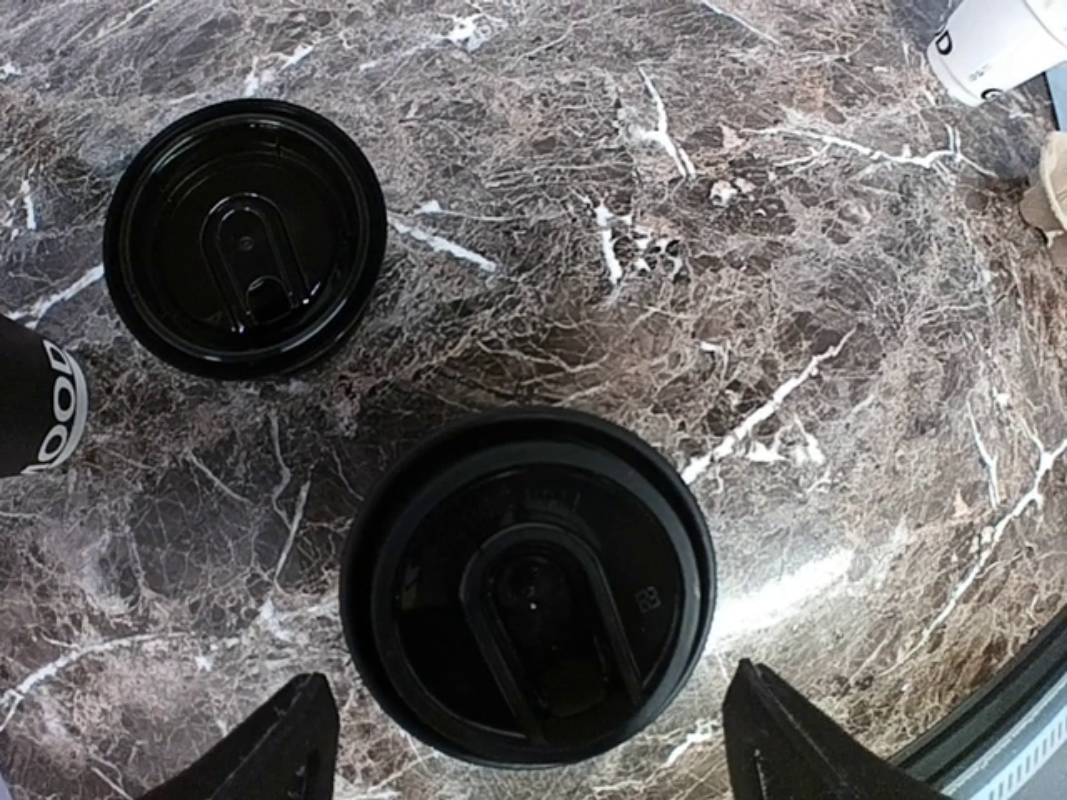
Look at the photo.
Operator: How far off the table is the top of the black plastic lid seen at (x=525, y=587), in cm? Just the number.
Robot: 12.2
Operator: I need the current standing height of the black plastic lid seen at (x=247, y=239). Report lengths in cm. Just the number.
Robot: 9.8
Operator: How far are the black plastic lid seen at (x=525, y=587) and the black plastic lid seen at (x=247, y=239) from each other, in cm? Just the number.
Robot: 13.6
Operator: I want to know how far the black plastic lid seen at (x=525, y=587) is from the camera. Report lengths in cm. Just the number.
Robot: 11.5
